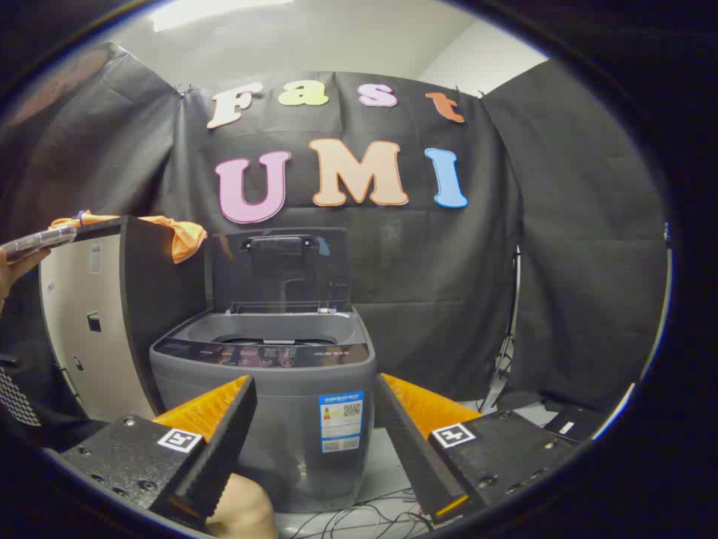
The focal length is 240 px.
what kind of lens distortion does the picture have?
strong fisheye, with dark rounded edges
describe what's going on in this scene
a grey appliance stands in front of black fabric hung up as a backdrop, with colourful letters stuck on the fabric. a cabinet-like unit with an orange cloth on top is on the left, where a hand is also holding something. two gripper jaws with orange parts reach in from the bottom.
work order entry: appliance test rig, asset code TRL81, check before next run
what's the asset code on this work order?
TRL81
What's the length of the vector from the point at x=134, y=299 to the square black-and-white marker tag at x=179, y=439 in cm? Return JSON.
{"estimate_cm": 33.8}
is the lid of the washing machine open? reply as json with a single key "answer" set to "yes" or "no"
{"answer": "yes"}
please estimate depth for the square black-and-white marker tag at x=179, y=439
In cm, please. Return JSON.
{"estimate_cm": 4.8}
